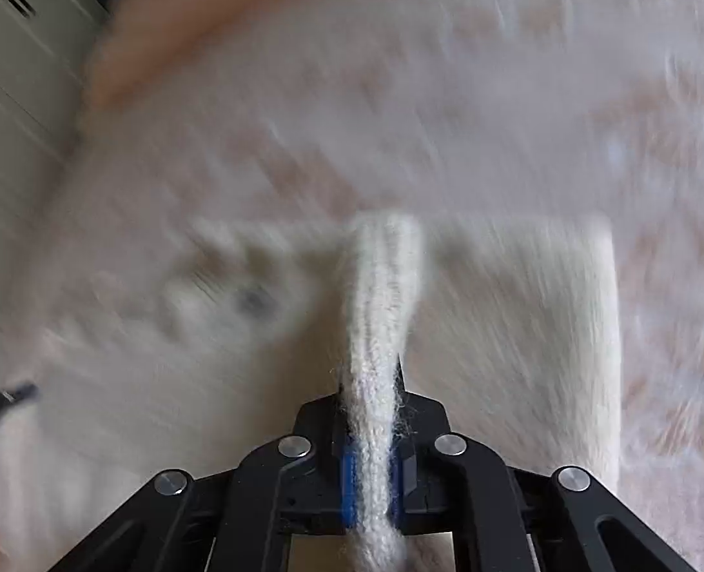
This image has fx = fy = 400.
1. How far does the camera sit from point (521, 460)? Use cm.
11.9 centimetres
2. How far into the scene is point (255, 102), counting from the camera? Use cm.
37.5 centimetres
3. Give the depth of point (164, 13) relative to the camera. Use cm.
65.6 centimetres
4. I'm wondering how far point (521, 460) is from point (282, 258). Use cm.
16.7 centimetres
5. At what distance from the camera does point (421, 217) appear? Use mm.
201 millimetres
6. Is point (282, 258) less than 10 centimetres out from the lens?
no
